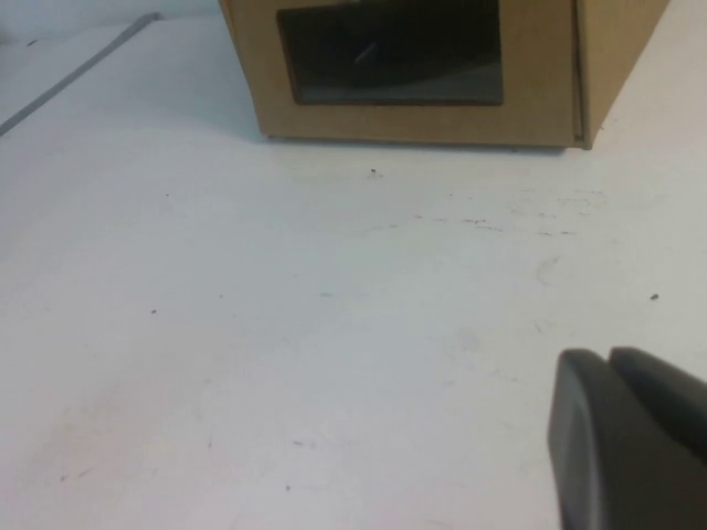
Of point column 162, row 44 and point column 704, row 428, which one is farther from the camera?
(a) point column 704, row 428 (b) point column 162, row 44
b
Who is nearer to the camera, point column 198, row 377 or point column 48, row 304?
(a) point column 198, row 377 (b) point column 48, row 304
a
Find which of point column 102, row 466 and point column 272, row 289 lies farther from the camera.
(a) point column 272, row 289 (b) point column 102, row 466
a
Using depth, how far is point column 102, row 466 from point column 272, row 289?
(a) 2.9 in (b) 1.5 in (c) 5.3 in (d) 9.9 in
c
